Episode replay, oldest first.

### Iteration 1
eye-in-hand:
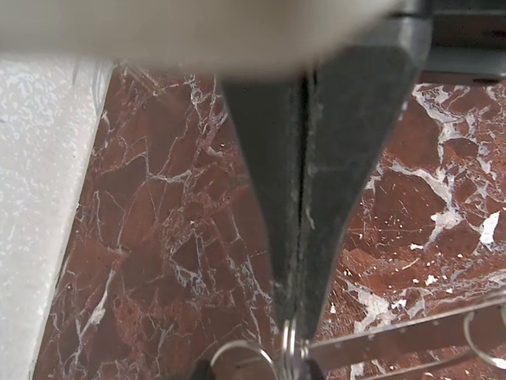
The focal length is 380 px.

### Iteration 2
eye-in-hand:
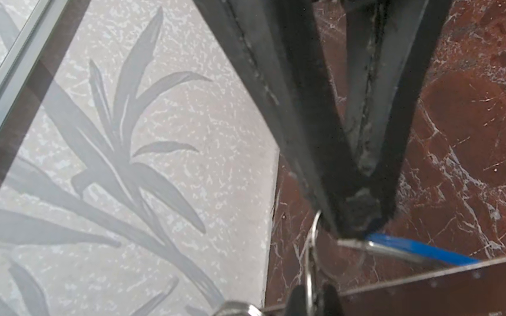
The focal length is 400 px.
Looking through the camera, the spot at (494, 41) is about 0.36m away.
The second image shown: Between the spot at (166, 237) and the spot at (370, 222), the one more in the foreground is the spot at (370, 222).
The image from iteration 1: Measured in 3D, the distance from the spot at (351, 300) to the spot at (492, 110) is 0.21m.
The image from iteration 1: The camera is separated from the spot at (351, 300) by 0.35m.
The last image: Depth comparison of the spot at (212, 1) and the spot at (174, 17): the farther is the spot at (174, 17).
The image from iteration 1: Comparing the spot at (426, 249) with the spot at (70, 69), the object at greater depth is the spot at (70, 69).
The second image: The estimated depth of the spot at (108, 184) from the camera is 0.58m.
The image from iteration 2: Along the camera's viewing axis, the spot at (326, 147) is 0.09m out.
